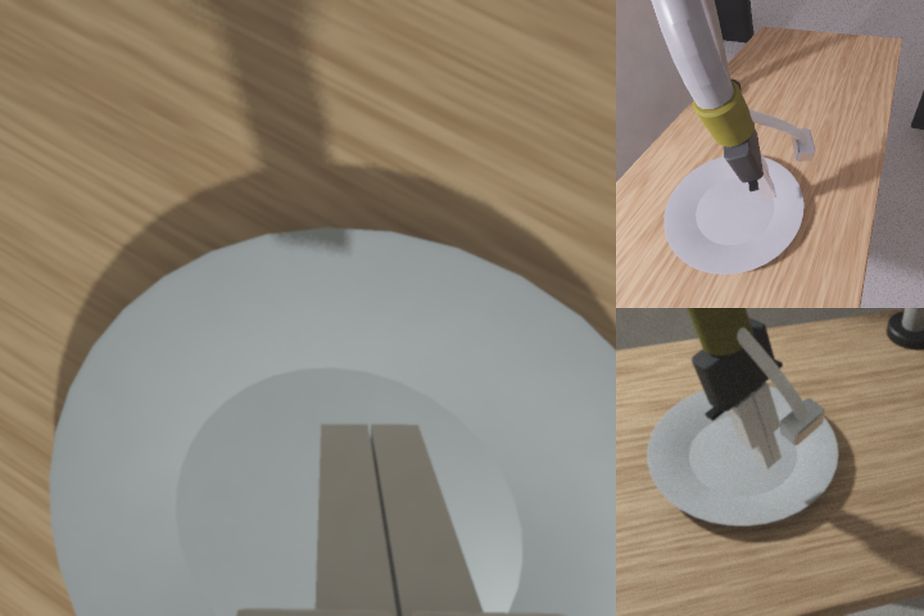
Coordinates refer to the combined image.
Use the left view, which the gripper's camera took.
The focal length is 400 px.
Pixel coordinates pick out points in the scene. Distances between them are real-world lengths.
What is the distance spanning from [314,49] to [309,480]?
17.4 cm

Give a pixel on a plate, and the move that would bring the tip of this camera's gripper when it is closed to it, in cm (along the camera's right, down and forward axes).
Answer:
(365, 342), offset (0.6, -2.4, 5.0)

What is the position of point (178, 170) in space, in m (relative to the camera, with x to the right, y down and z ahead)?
(-0.054, -0.058, 0.170)

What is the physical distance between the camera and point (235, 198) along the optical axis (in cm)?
16.6

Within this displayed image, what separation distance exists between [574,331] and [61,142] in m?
0.219

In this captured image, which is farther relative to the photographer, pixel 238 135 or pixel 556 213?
pixel 238 135

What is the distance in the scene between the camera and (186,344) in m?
0.167

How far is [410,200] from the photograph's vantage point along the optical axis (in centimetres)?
15.2

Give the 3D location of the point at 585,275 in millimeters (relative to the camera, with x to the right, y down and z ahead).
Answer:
(100, -12, 142)

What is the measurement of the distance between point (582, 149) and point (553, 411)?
0.092 m

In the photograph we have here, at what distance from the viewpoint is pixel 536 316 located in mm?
133

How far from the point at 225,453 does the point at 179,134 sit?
138 millimetres

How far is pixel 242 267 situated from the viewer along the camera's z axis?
15.3 cm

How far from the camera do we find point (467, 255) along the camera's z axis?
13.4cm

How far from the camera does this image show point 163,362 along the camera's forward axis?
0.170 meters

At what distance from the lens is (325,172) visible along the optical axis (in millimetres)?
157
